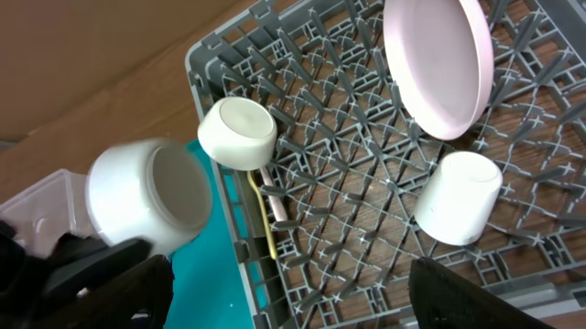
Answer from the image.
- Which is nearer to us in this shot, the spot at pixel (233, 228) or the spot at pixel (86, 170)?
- The spot at pixel (233, 228).
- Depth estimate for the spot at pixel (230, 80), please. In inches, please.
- 21.0 in.
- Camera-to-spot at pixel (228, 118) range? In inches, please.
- 16.1 in.
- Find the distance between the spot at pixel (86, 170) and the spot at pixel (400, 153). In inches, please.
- 28.0 in.
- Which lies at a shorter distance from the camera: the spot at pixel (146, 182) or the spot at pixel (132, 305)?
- The spot at pixel (132, 305).
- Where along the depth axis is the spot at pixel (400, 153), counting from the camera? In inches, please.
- 16.1 in.
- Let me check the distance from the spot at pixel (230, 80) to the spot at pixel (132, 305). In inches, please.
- 19.7 in.
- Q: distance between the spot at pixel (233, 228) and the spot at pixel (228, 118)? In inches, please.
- 5.9 in.
